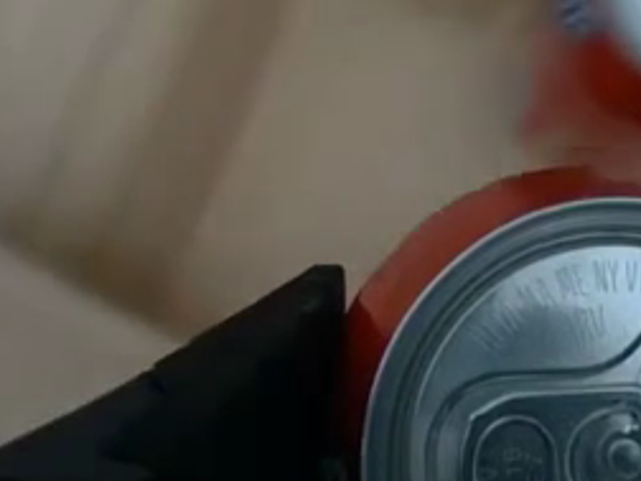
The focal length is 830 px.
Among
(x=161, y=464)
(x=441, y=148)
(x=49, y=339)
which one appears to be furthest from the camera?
(x=441, y=148)

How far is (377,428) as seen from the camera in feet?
0.277

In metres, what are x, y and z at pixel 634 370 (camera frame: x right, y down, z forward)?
(0.032, 0.014, 0.082)

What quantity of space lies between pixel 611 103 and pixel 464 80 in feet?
0.364

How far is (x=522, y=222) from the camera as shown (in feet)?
0.280

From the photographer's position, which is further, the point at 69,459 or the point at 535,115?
the point at 535,115

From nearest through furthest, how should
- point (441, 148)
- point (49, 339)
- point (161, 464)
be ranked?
point (161, 464)
point (49, 339)
point (441, 148)

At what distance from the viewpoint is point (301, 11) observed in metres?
0.278

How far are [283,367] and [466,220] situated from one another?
25mm

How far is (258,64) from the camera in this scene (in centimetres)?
28.0

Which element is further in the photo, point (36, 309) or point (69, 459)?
point (36, 309)

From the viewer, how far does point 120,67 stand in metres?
0.285

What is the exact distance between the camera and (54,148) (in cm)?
28.7

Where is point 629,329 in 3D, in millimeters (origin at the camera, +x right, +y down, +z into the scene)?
(32, 10, 83)

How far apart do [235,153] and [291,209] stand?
2.6 centimetres

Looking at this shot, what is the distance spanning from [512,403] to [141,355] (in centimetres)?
16.9

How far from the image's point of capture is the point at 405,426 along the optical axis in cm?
8.4

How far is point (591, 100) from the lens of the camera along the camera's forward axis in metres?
0.172

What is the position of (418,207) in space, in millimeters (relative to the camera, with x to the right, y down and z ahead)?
(33, -11, 272)

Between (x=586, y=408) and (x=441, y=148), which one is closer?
(x=586, y=408)

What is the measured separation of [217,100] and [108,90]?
1.38 inches

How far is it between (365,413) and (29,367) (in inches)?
6.89

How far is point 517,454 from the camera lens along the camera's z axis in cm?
8.3
